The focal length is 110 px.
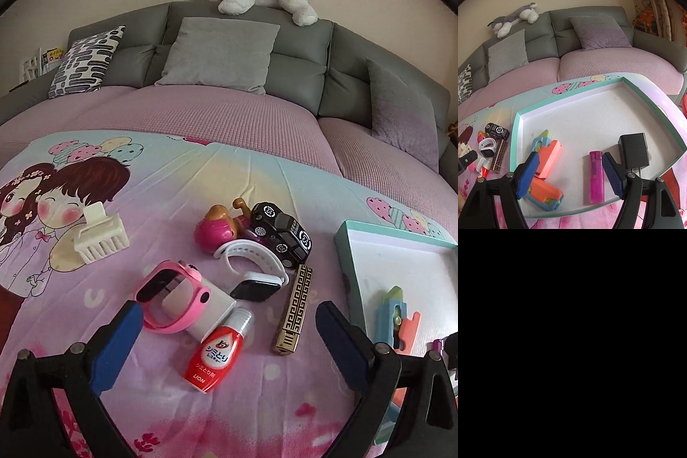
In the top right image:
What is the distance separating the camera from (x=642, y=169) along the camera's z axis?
126 mm

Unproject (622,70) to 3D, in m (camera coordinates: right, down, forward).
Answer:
(0.214, -0.193, 0.403)

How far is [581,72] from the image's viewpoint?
43.6cm

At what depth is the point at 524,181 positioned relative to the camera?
0.216 ft

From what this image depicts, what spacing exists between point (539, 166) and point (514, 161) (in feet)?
0.19

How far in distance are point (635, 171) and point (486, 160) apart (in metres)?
0.31

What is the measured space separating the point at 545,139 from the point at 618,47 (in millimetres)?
822

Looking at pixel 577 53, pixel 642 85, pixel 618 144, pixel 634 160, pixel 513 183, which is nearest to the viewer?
pixel 513 183

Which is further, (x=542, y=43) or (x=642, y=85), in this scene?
(x=542, y=43)

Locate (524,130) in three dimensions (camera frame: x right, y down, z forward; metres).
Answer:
(-0.113, 0.038, 0.235)

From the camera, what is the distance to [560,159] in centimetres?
17.2

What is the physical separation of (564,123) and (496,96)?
0.45 meters

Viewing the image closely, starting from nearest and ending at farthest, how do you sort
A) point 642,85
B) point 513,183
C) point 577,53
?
point 513,183, point 642,85, point 577,53

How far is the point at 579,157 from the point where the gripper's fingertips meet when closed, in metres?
0.05

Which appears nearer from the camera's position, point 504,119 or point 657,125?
point 657,125

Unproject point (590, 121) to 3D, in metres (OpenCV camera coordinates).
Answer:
(0.036, 0.014, 0.212)

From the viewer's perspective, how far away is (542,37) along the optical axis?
762 millimetres

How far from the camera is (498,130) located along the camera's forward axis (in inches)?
8.62

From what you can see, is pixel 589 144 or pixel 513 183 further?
pixel 589 144

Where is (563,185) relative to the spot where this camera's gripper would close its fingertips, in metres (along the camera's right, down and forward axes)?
(-0.012, 0.060, 0.015)

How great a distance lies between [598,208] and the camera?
88 millimetres

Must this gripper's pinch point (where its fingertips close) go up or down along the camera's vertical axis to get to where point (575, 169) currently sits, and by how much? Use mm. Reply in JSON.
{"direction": "down", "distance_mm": 38}

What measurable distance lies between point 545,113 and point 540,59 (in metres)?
0.75

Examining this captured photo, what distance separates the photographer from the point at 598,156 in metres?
0.15

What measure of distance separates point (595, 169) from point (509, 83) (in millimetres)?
598

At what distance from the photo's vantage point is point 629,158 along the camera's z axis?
0.12 meters

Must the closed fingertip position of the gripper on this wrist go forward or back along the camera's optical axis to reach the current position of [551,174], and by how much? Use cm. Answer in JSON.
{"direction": "forward", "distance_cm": 3.1}
